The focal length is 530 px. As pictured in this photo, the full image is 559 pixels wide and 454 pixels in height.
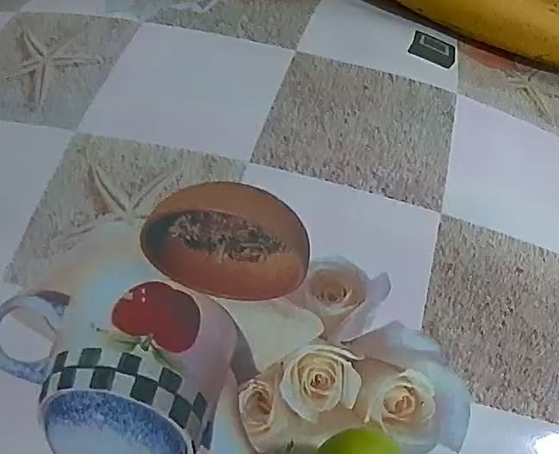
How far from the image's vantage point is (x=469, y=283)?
164 millimetres

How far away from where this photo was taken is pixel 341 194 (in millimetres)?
177

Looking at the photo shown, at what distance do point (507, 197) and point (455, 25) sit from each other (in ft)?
0.319

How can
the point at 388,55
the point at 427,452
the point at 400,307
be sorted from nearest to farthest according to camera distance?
1. the point at 427,452
2. the point at 400,307
3. the point at 388,55

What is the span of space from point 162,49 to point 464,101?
12.4cm

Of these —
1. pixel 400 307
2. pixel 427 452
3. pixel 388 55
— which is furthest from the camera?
pixel 388 55

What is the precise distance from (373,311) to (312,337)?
0.82 inches

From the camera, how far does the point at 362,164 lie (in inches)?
7.24

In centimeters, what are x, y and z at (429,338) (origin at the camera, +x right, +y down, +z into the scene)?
(4.6, 3.3, 15.4)

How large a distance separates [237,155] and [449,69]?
0.103 metres

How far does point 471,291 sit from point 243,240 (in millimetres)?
75

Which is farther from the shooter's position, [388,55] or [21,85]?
[388,55]

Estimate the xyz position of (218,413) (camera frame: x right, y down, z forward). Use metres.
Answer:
(-0.018, 0.050, 0.138)

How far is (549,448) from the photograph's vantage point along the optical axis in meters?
0.138

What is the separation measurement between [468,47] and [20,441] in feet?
0.788

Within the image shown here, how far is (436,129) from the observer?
0.643ft

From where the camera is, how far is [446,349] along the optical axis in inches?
6.01

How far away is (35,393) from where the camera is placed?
0.137 meters

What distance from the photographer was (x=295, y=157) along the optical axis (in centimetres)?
18.3

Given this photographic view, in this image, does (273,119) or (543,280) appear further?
(273,119)

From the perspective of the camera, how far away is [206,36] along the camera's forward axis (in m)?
0.213

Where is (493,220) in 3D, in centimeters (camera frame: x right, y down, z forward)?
(7.5, -0.5, 17.7)
